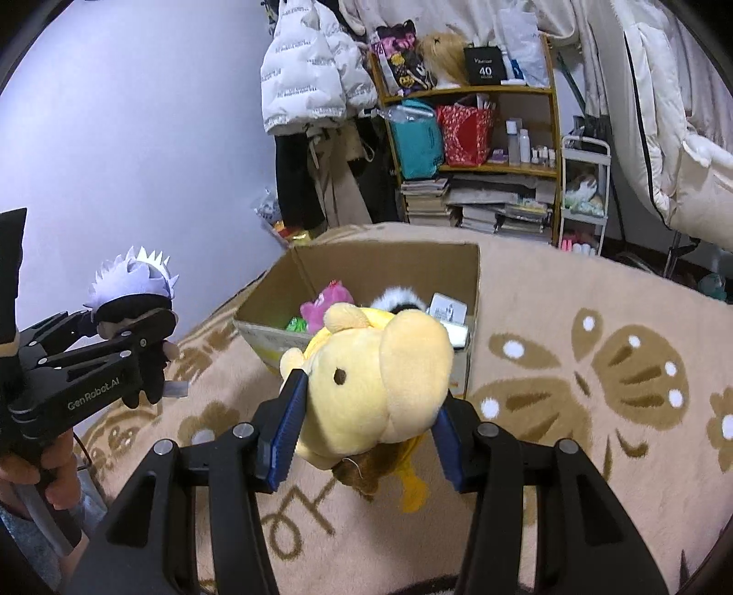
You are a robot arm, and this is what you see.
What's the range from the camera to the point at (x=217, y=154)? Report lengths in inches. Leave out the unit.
40.5
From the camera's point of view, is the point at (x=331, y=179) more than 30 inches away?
Yes.
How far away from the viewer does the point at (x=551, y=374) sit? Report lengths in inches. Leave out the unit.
10.2
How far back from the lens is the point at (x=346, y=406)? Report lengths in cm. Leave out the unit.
9.9
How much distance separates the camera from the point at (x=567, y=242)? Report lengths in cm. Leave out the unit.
95.0
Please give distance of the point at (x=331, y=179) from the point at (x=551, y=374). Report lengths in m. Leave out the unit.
1.160
